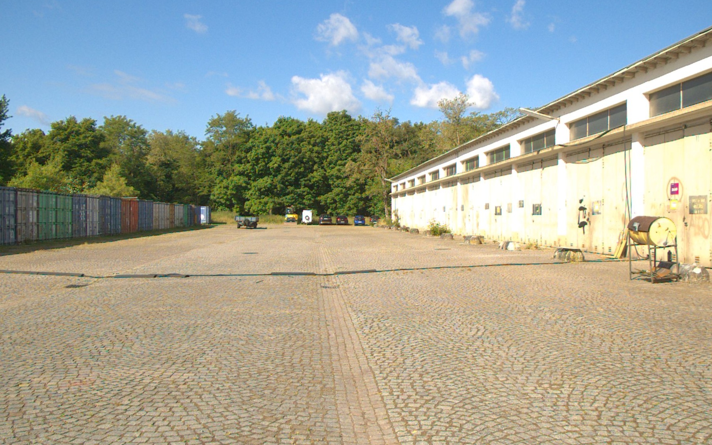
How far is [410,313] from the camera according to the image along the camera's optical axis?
10.3m

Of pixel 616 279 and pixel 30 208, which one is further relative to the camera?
pixel 30 208

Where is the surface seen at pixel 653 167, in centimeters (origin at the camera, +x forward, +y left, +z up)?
(1910, -886, 157)

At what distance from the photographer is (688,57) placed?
1696cm

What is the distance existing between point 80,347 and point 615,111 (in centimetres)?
1892

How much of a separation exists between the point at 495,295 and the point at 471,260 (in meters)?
8.02

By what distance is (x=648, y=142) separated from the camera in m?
19.4

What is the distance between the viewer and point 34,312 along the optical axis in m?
10.5

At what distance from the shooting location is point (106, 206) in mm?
42994

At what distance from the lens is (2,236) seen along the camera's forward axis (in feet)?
91.6

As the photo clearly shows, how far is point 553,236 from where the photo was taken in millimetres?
26903

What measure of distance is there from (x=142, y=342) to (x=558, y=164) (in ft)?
70.3

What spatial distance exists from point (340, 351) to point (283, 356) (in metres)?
0.72

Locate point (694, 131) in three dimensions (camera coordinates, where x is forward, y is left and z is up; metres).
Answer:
(16.99, -8.96, 2.30)

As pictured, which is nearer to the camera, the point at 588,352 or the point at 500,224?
the point at 588,352

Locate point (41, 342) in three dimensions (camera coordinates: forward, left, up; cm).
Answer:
(789, 388, -140)

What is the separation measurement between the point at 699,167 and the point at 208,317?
44.3 feet

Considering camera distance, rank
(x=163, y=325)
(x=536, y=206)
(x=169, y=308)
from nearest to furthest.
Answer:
1. (x=163, y=325)
2. (x=169, y=308)
3. (x=536, y=206)

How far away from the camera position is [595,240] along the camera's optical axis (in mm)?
23044

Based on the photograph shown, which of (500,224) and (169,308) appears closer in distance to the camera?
(169,308)

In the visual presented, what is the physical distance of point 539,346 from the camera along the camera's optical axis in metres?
7.56

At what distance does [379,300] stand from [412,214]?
52975 millimetres

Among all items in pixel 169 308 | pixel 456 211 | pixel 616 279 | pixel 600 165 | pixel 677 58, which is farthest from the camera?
pixel 456 211
